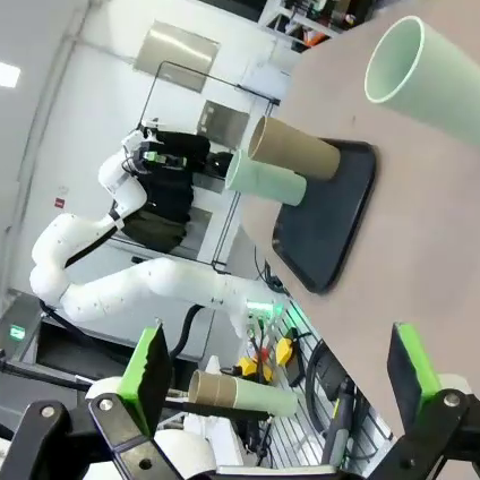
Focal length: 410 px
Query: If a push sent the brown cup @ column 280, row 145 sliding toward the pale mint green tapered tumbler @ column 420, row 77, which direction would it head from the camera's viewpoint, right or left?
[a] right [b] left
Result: a
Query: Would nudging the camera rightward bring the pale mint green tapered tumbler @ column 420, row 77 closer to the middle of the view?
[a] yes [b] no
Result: a
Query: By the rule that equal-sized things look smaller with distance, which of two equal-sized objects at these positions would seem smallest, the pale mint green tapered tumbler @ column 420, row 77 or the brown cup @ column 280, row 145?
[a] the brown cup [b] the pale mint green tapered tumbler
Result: a
